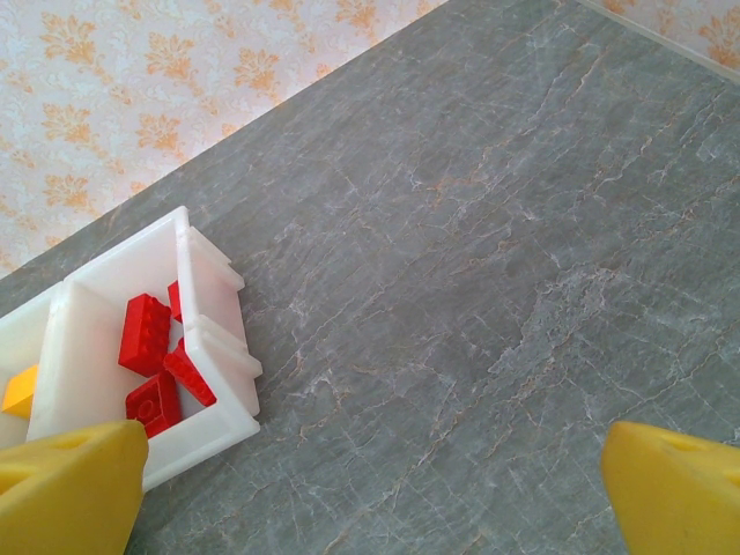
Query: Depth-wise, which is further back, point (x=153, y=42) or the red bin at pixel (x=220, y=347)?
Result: point (x=153, y=42)
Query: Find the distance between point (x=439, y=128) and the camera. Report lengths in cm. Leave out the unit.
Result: 40.6
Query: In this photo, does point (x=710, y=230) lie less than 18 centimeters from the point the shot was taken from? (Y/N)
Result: N
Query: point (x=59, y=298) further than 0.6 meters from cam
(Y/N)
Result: N
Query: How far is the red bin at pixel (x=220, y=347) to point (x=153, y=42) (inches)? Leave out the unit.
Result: 15.0
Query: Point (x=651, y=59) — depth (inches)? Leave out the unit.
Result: 13.9
